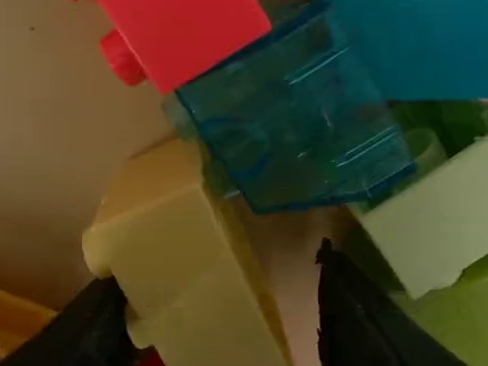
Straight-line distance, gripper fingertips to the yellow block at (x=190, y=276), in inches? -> 1.1in.
